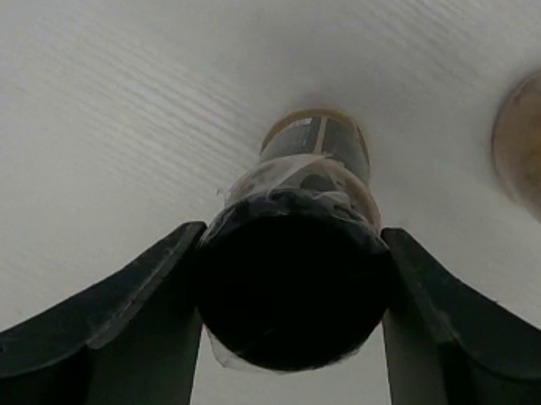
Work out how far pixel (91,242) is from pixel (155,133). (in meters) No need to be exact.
~0.05 m
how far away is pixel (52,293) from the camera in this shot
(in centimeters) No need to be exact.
~27 cm
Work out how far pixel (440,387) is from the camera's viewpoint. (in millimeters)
~79 mm
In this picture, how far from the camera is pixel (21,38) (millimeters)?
~230 mm
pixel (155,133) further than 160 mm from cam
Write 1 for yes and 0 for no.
1
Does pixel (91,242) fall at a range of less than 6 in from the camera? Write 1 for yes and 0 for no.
0
